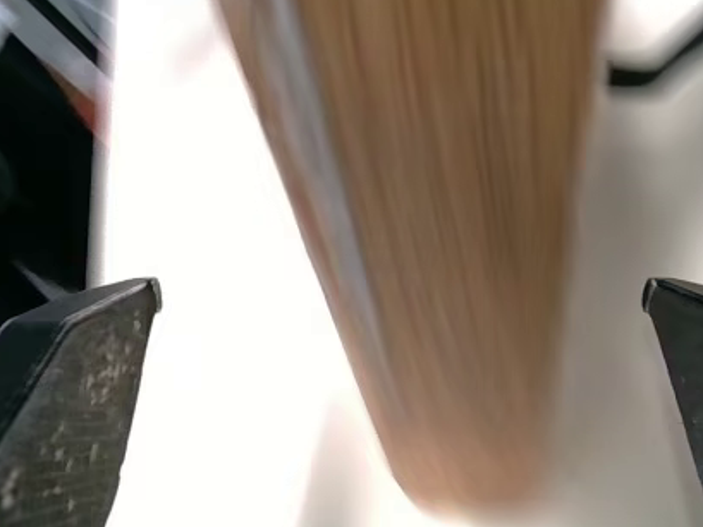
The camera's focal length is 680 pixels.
Point (62,472) lies at roughly 6.8 cm from the camera.
Between point (454,45) and point (155,299), the one more in the foreground is point (454,45).
Between point (428,495) and point (119,423), the one that comes first in depth is point (119,423).
Along the camera's viewing axis, point (31,464) is 6.3 cm out.
From point (660,297) to point (428,495) it is 6.0 cm.
Point (660,297) has a depth from the camera of 9.0 cm.
